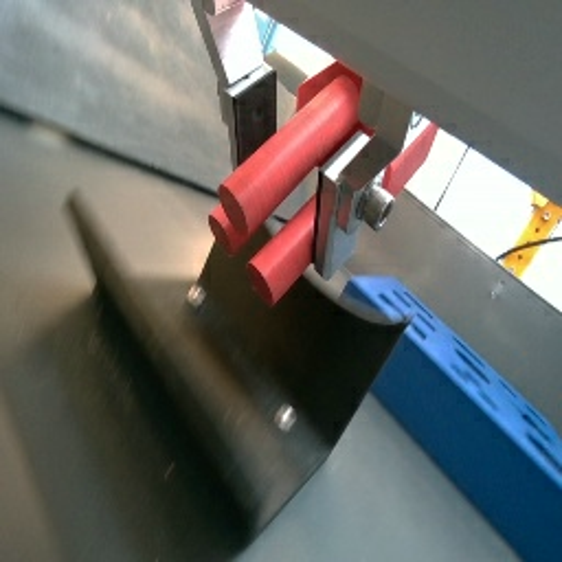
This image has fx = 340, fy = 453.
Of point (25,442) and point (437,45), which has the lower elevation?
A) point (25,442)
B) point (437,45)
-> A
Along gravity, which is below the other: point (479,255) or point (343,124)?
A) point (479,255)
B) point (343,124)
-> B
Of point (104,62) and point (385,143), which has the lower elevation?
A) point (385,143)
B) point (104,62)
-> B
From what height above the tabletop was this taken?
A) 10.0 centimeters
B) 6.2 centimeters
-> A
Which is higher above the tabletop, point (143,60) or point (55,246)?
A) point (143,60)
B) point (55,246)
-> A
